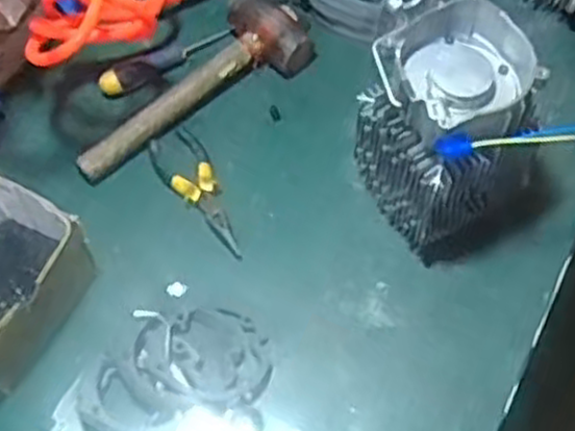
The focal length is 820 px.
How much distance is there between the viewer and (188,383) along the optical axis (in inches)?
27.95

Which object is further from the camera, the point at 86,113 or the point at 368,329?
the point at 86,113

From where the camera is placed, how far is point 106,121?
84.6 centimetres

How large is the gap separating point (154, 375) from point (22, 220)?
0.637ft

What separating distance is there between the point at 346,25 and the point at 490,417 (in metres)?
0.435

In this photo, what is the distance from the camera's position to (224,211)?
31.27 inches

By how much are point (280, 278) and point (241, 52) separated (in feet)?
0.826

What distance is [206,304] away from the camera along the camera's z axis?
749 mm

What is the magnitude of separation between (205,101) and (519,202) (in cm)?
33.4

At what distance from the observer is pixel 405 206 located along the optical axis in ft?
2.386

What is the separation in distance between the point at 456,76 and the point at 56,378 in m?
0.432

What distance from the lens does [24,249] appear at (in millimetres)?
760

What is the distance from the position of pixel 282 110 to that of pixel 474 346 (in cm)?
31.3

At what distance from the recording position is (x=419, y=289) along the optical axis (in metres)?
0.773

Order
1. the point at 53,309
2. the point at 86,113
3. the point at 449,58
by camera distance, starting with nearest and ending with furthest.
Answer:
the point at 449,58 < the point at 53,309 < the point at 86,113

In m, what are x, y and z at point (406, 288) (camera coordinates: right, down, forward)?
(0.113, 0.069, 0.774)

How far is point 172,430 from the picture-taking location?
0.695m

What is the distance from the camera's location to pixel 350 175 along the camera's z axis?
2.729 ft

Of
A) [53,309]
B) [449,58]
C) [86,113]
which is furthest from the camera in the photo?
[86,113]

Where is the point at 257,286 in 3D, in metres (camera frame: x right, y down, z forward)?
(-0.027, 0.066, 0.762)

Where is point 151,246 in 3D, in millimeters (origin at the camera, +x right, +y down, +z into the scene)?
(-128, 29, 777)

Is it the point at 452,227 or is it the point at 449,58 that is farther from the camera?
the point at 452,227
